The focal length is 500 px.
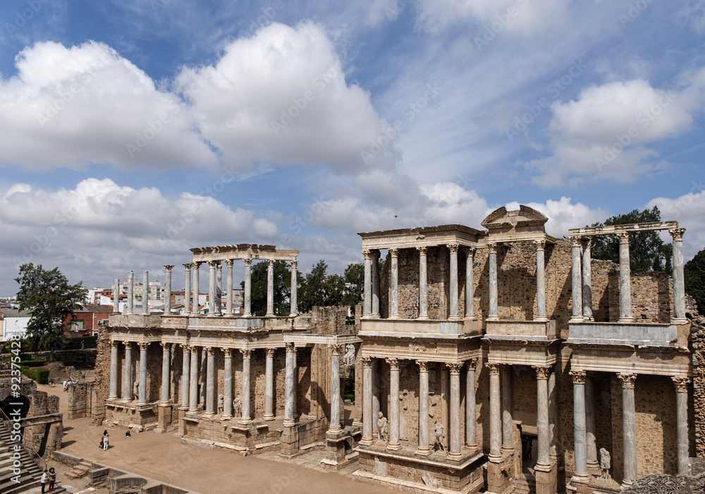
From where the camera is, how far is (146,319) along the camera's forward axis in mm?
31984

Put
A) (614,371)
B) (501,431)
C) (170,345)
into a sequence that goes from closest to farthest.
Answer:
(614,371) → (501,431) → (170,345)

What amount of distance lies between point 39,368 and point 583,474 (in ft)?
154

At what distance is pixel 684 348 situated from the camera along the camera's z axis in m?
15.9

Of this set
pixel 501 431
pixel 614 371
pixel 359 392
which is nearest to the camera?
pixel 614 371

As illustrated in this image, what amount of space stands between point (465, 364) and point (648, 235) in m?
31.7

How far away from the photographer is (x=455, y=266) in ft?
69.2

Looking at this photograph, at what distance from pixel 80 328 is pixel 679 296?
233 ft

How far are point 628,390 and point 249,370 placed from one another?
17.8 m

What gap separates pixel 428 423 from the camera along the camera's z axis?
20.8 meters

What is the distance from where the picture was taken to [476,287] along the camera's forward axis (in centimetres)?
2256

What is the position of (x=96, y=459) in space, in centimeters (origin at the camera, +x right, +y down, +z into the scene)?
(-1256, 1040, 2455)

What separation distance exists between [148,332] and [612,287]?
2639 centimetres

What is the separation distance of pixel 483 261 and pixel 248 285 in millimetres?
12792

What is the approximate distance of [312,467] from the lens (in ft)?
74.6

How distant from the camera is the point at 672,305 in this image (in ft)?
59.6

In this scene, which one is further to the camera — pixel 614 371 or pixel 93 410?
pixel 93 410

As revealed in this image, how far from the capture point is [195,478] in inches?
848

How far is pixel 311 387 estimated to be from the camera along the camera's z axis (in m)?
28.0

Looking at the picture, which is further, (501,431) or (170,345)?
(170,345)

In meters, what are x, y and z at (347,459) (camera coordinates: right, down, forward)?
(-0.21, 9.89, 23.36)

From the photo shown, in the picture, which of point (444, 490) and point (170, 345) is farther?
point (170, 345)

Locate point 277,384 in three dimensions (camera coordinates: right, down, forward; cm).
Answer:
(-422, 772, 2814)
